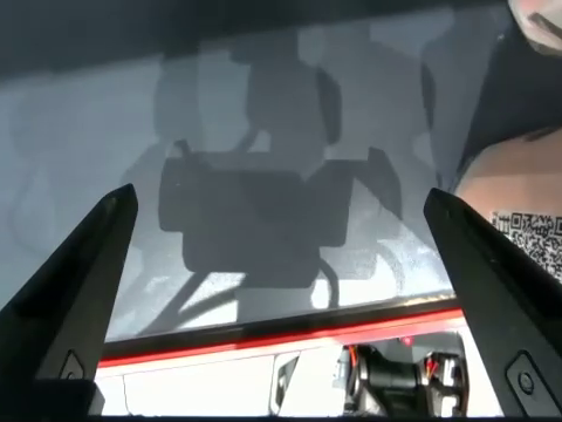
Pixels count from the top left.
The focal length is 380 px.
In this photo, of the spot at <197, 189> and the spot at <506, 358>, the more distant one is the spot at <197, 189>.
Between the spot at <157, 353> and the spot at <197, 189>, the distance is 8.1 cm.
The distance from the camera to the spot at <313, 68> is 18.7 cm.
From where the picture was taken, the spot at <157, 353> is about 18.1 cm away.
Measured in 3D, the distance from the spot at <506, 358> to the spot at <313, 259> is 10.3 cm.
From the spot at <313, 68> to the spot at <1, 84> it is 15.1 cm.
